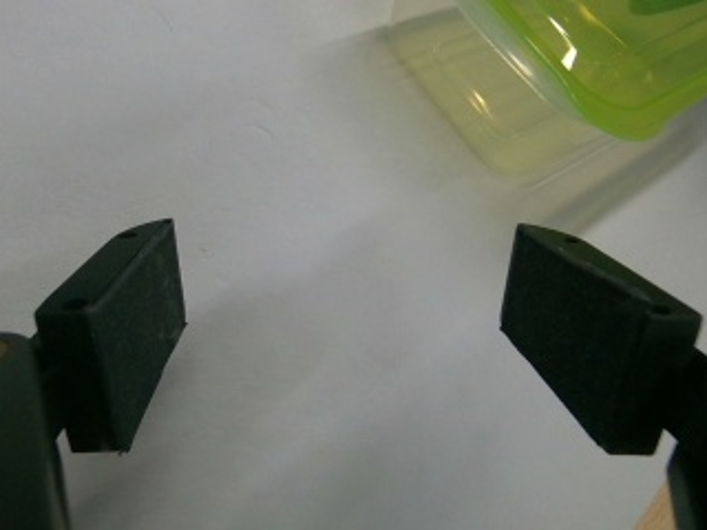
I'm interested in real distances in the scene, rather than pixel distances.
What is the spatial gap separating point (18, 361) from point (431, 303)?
4.42 inches

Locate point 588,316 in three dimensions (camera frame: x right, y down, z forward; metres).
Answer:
(0.040, 0.009, 0.085)

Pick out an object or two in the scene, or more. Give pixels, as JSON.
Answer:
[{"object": "container", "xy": [615, 56]}]

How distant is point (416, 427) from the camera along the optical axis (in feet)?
0.427

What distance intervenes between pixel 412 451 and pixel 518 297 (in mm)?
51

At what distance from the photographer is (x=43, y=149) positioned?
124 millimetres

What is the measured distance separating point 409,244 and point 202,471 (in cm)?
9.1

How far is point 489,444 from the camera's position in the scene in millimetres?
136

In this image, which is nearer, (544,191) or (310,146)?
(310,146)

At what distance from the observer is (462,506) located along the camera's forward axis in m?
0.126

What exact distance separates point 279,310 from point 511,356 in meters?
0.074

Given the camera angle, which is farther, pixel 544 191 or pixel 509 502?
pixel 544 191

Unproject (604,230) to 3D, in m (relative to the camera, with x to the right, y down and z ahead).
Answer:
(0.097, -0.013, 0.195)

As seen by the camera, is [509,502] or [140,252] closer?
[140,252]

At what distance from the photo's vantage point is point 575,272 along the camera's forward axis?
0.088 meters

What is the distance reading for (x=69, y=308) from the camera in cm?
6.6

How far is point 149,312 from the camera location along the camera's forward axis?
8.4 cm

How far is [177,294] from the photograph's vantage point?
99mm
